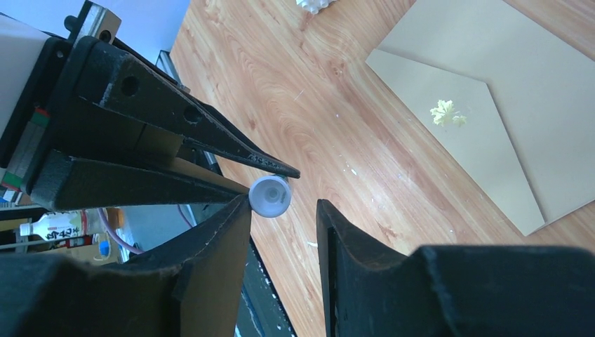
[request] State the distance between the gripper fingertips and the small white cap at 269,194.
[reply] 13mm
